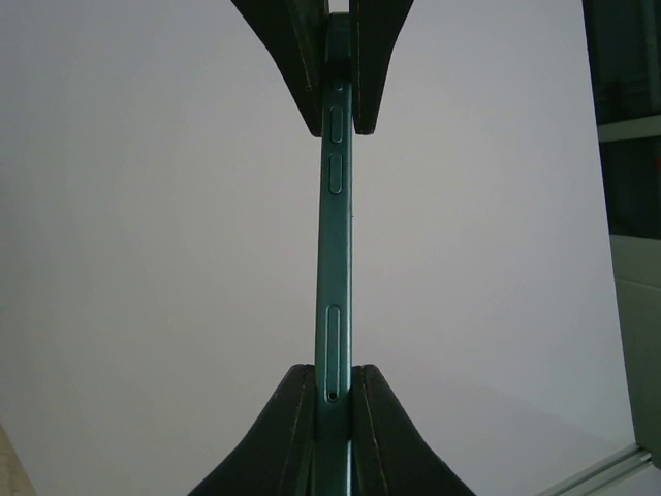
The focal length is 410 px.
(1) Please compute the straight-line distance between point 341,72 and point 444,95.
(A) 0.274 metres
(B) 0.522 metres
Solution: B
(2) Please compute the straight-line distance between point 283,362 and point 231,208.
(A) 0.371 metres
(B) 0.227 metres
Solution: B
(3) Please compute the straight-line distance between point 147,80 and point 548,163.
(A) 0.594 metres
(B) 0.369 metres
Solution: A
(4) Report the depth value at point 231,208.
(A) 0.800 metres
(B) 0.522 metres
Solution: B
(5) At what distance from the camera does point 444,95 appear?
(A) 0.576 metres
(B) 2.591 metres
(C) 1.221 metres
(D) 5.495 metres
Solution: A
